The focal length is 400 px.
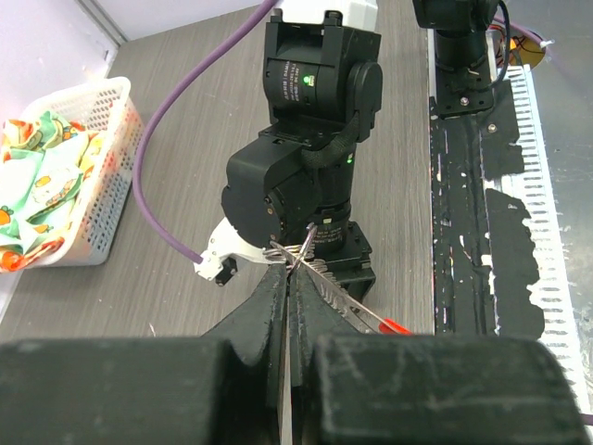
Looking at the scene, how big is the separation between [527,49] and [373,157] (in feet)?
0.830

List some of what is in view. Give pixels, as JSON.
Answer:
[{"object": "ring", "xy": [302, 253]}]

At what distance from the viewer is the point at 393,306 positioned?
45.4 centimetres

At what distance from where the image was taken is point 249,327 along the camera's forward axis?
87mm

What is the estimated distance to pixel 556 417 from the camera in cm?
3.1

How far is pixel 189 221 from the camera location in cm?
62.4

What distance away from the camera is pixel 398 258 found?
47.7 cm

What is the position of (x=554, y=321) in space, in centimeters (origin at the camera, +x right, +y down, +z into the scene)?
(25.3, 9.7, 39.0)

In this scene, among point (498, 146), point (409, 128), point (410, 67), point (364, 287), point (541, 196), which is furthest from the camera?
point (410, 67)

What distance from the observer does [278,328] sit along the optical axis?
9.4 cm

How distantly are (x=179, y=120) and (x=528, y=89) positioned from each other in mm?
568

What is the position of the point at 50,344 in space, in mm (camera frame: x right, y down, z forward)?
(-21, 11, 34)

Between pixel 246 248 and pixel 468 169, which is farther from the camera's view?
pixel 468 169

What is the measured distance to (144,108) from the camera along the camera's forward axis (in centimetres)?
80.9

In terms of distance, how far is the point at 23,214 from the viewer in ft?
2.043

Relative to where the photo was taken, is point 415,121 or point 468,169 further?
point 415,121

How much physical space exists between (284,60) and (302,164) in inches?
2.94

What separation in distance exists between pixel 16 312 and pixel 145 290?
27.2cm
